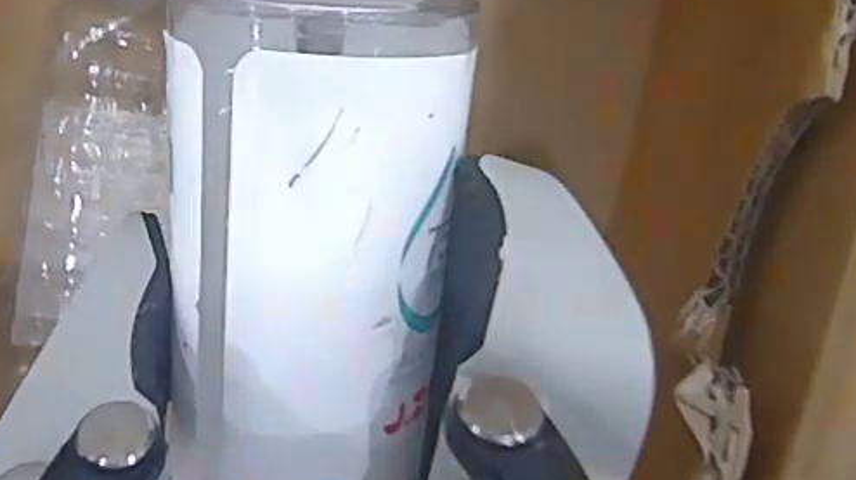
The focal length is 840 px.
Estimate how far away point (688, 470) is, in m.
0.15
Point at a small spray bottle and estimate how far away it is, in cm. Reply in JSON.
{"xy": [319, 64], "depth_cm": 8.5}
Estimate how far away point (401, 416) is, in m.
0.10
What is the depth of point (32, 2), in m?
0.32
